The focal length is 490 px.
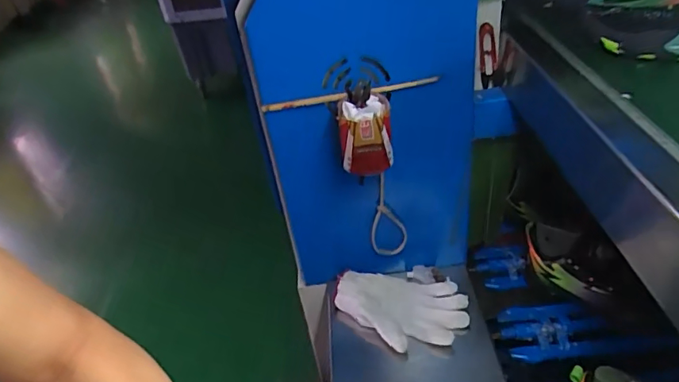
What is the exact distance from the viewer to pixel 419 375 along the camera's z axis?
0.955m

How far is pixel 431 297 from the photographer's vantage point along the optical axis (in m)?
0.764

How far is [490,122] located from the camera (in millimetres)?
699

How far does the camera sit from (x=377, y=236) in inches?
31.50

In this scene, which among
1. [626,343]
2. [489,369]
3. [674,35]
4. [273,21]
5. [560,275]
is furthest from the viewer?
[273,21]

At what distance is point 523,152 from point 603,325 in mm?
297

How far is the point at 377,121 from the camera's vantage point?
59.5cm

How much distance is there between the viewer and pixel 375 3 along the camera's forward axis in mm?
982

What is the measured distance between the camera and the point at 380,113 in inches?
23.50

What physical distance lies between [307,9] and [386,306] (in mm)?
759

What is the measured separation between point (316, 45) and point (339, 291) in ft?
2.253

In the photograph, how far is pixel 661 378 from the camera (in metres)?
0.627

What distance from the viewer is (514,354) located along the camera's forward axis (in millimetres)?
722

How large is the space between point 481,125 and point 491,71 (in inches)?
3.13

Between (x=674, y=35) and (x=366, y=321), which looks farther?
(x=366, y=321)

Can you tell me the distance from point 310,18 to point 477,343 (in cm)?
81.6

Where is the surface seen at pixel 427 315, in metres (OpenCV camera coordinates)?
(0.133, 0.188, 0.739)

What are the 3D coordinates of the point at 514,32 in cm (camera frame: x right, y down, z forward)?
(22.9, -20.7, 63.5)

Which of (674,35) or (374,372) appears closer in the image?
(674,35)

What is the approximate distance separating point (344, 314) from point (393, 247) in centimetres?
13.2

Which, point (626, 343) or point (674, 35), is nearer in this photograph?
point (674, 35)

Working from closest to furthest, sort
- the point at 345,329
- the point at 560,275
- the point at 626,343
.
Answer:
the point at 626,343 < the point at 560,275 < the point at 345,329

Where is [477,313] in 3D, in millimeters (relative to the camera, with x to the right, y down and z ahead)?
(245, 216, 862)
